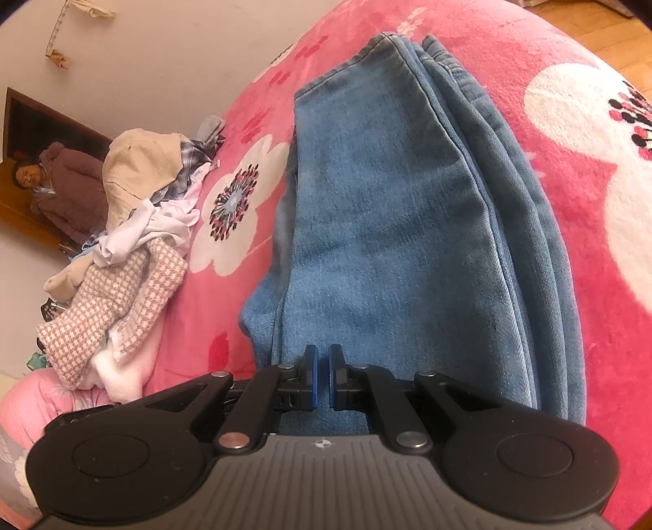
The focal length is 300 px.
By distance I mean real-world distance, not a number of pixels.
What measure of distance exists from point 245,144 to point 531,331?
52.7cm

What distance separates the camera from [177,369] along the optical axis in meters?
0.367

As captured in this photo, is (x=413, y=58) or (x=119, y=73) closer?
(x=413, y=58)

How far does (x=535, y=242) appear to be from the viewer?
10.9cm

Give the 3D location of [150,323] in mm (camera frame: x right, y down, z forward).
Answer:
(-250, 63, 384)

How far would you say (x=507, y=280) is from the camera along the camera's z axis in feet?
0.372

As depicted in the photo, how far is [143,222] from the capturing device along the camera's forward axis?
0.426m

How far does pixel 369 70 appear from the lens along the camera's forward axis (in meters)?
0.221

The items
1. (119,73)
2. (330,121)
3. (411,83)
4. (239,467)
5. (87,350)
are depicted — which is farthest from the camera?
(119,73)

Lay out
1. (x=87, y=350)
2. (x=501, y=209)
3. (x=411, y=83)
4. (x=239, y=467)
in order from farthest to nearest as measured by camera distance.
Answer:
(x=87, y=350), (x=411, y=83), (x=501, y=209), (x=239, y=467)

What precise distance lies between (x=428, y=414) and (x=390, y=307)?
9.4cm

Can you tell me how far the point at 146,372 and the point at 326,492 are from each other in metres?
0.480

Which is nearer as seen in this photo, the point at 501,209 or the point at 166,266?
the point at 501,209

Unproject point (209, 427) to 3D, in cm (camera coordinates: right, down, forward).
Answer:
(-2.9, 3.7, 6.6)

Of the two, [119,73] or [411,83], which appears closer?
[411,83]

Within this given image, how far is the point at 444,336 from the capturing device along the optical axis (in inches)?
5.34

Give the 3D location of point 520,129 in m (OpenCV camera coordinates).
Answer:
(0.121, -0.093, 0.141)

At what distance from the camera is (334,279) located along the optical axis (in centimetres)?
18.9

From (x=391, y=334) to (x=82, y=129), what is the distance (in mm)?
2276

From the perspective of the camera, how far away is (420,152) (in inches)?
6.68

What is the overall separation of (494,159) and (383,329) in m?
0.110

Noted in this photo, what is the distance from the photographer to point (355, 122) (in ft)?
0.707

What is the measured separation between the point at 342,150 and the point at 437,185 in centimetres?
9.0
